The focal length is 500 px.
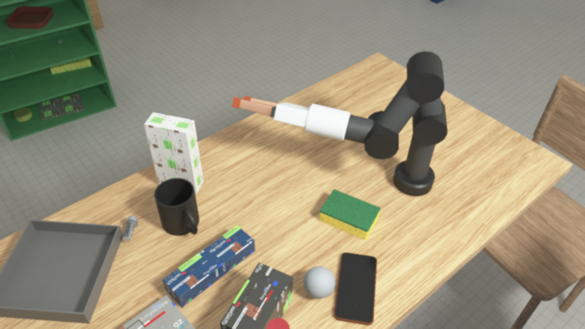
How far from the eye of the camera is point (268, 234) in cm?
100.5

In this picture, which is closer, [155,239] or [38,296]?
[38,296]

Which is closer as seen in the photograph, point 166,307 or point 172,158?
point 166,307

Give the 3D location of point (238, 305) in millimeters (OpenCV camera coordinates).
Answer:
(-87, 227, 813)

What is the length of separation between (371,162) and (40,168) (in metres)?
1.911

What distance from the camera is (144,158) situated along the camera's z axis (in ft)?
8.229

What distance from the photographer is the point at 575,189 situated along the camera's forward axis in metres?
2.410

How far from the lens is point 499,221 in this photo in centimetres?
103.9

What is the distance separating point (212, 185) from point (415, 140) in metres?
0.440

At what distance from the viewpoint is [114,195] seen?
1.072m

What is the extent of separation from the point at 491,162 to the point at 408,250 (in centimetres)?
34.4

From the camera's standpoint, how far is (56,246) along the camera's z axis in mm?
972

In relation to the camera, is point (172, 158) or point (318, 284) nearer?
point (318, 284)

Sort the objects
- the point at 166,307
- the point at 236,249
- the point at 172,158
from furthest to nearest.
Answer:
the point at 172,158, the point at 236,249, the point at 166,307

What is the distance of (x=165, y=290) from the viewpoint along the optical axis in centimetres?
90.9

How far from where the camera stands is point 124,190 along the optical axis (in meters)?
1.083

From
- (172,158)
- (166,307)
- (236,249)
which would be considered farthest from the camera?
(172,158)

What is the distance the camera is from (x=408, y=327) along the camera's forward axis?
188.9 cm

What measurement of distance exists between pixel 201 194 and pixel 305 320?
363 millimetres

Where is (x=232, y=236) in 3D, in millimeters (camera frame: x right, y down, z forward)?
(-115, 137, 954)

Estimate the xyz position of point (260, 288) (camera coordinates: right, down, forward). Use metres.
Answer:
(-0.054, 0.206, 0.836)

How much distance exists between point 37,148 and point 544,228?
2.320 metres

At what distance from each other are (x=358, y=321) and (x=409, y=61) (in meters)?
0.476
